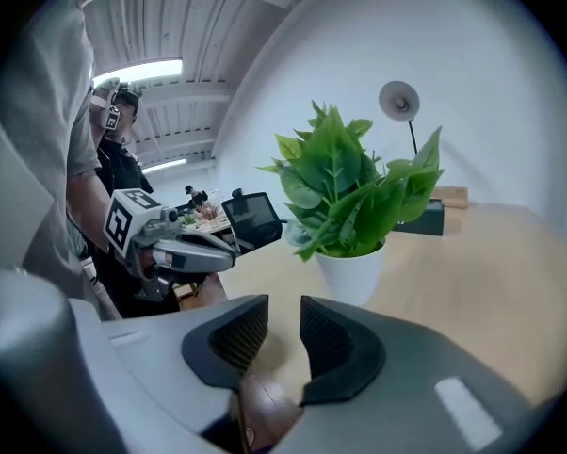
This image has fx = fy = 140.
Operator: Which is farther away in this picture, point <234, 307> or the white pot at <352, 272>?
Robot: white pot at <352, 272>
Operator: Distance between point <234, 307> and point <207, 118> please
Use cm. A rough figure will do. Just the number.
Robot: 381
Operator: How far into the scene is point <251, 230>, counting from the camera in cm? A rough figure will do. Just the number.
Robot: 123
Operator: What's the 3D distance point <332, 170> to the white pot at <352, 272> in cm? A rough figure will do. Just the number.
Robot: 12
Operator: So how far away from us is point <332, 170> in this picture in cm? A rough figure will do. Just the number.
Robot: 14
